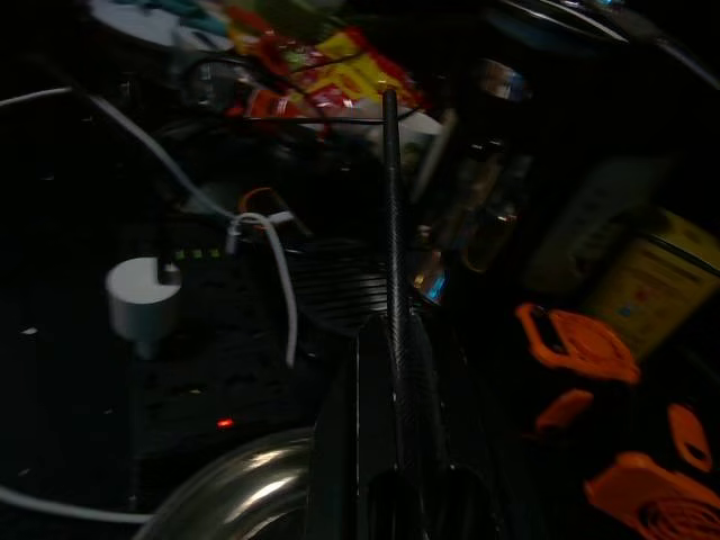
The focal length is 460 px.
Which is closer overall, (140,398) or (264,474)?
(264,474)

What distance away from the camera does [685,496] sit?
276mm

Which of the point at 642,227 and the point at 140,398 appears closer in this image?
the point at 140,398

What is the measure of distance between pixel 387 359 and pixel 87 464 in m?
0.217

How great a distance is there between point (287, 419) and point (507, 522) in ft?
0.679

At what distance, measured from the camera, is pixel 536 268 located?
1.110ft

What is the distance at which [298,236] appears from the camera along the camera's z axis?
0.402 m

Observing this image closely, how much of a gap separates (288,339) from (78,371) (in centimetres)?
12.3

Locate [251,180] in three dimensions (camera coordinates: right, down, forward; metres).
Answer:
(-0.108, -0.080, 0.458)

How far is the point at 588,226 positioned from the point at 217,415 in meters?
0.271

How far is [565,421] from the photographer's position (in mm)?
323

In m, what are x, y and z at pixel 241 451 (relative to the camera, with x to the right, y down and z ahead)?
(-0.050, 0.080, 0.192)

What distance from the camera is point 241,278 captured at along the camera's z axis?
1.083 feet

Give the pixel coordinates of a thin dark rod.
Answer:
[390, 191]

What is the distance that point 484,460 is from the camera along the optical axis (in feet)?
0.222

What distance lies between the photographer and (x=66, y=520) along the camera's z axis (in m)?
0.208

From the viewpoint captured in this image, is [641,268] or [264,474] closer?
[264,474]

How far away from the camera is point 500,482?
0.066m
